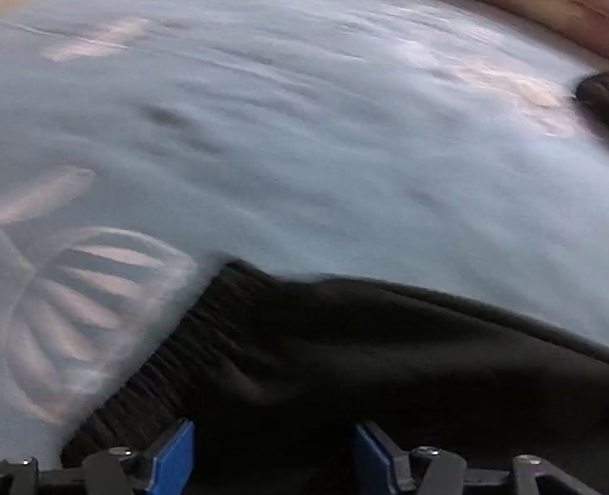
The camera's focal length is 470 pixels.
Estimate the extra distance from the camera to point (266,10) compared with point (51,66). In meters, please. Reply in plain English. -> Roughly 0.146 metres farther from the camera.
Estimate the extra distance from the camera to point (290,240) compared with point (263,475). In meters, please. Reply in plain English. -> Roughly 0.081 metres farther from the camera.
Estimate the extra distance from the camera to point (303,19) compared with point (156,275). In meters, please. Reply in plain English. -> Roughly 0.289 metres farther from the camera.
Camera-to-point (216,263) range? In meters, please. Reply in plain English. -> The camera is 0.192 metres from point (216,263).
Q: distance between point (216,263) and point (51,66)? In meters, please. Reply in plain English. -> They're about 0.292 metres apart.
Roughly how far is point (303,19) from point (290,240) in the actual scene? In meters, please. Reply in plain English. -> Best guess: 0.363 metres.
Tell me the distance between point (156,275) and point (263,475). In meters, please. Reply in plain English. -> About 0.093 metres, straight-line.
